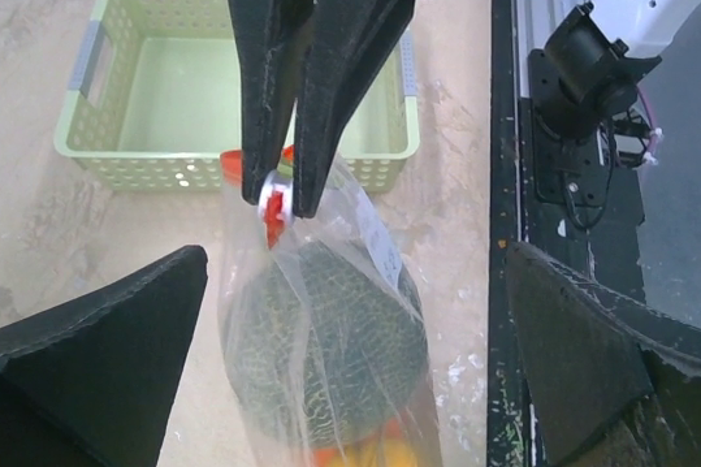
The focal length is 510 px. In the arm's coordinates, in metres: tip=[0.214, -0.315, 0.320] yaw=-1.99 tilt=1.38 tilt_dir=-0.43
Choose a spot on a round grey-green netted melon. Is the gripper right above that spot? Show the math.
Round grey-green netted melon: at (363, 363)
Spot straight below the gripper: (345, 347)
Offset right in the image ≈ 0.010 m
Offset up in the image ≈ -0.007 m
Image right, in the arm's axes = (cos(yaw), sin(yaw)) = (cos(-1.99), sin(-1.99)) = (-0.407, -0.913)
Image up, in the arm's axes = (-sin(yaw), cos(yaw)) = (0.913, -0.407)
Move = offset right · image right + offset up · image up = 0.010 · (-0.407, -0.913) + (-0.007) · (0.913, -0.407) = (-0.010, -0.006) m
Target = tip + move = (0.214, -0.315) + (-0.010, -0.006) = (0.204, -0.321) m
Distance to move = √((-0.010)² + (-0.006)²) = 0.012 m
Lined up (within 0.02 m)? 0.012 < 0.02, so yes
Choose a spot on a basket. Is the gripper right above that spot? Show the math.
Basket: at (148, 120)
Spot straight below the gripper: (345, 347)
Offset right in the image ≈ -0.204 m
Offset up in the image ≈ 0.252 m
Image right, in the arm's axes = (cos(yaw), sin(yaw)) = (cos(-1.99), sin(-1.99)) = (-0.407, -0.913)
Image up, in the arm's axes = (-sin(yaw), cos(yaw)) = (0.913, -0.407)
Move = offset right · image right + offset up · image up = -0.204 · (-0.407, -0.913) + 0.252 · (0.913, -0.407) = (0.313, 0.084) m
Target = tip + move = (0.214, -0.315) + (0.313, 0.084) = (0.527, -0.231) m
Distance to move = √(0.313² + 0.084²) = 0.324 m
Lined up (within 0.02 m)? 0.324 ≥ 0.02, so no
